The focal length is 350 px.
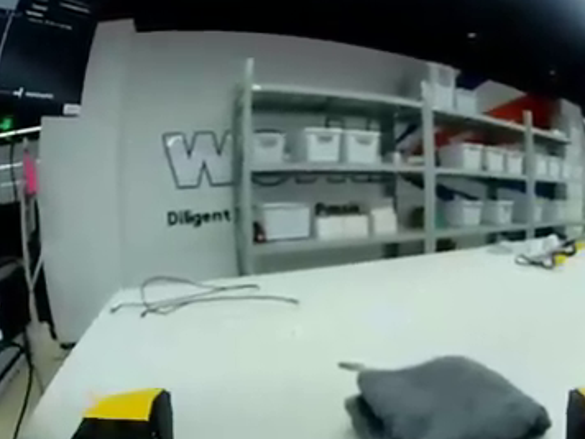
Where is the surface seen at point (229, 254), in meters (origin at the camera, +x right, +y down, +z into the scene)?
(-0.608, 0.318, 3.281)

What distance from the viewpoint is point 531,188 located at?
3.652 metres

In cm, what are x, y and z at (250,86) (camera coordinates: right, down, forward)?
(-34.4, -98.3, 246.6)

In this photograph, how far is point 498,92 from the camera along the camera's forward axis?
4410 mm

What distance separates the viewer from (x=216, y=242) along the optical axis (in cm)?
323.8

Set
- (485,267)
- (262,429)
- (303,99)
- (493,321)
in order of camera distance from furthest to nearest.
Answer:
(303,99) > (485,267) > (493,321) > (262,429)

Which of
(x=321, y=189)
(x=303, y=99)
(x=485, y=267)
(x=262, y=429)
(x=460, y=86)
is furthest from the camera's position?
(x=460, y=86)

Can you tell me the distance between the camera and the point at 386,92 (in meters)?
3.797

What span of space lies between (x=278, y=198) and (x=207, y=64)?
1.518 meters

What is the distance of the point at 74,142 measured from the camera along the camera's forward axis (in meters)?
2.551

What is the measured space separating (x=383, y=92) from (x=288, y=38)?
4.175 feet

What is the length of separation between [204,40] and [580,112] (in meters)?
6.271

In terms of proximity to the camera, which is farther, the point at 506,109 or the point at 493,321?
the point at 506,109

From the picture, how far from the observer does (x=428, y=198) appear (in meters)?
3.054

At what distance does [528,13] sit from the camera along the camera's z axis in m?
2.585

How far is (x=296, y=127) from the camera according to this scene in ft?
11.247

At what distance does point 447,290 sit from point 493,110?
15.269 feet

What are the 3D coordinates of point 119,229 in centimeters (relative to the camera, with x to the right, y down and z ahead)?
(-153.2, 6.0, 278.8)

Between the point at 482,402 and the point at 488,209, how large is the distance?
4183mm

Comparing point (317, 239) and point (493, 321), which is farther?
point (317, 239)

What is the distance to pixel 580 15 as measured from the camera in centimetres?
227.7

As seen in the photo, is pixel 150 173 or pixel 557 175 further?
pixel 557 175

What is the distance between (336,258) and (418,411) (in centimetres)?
328.8
